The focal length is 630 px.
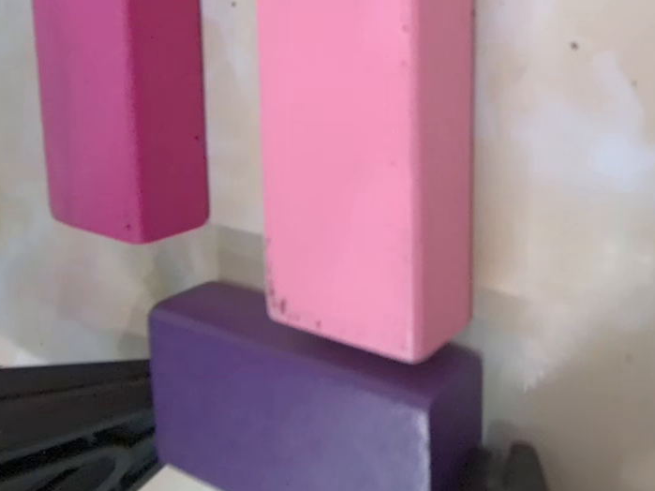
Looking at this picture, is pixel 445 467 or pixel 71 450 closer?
pixel 445 467

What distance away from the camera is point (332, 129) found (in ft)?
0.289

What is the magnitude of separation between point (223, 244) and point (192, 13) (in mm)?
42

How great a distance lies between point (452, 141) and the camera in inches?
3.34

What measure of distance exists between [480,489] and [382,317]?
25 millimetres

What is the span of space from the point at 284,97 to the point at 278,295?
28 millimetres

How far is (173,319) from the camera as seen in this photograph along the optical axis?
0.118 m

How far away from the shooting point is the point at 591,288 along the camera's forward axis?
85 millimetres

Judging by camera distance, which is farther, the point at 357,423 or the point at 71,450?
the point at 71,450

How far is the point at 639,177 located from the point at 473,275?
29mm

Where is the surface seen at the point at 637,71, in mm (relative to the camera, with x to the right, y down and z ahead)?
(40, -21, 73)

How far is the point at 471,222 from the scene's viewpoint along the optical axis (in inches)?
3.64

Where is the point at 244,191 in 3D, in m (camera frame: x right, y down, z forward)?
(-0.014, -0.010, 0.130)

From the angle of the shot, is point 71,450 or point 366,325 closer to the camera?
point 366,325

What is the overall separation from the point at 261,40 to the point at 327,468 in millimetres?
58

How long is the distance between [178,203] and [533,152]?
0.071 metres

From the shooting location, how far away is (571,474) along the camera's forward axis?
3.72 inches

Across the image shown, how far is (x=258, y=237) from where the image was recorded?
0.429ft

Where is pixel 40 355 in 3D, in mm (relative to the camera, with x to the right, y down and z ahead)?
(-68, 24, 195)

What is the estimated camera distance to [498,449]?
0.337ft

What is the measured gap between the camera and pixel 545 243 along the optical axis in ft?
0.291
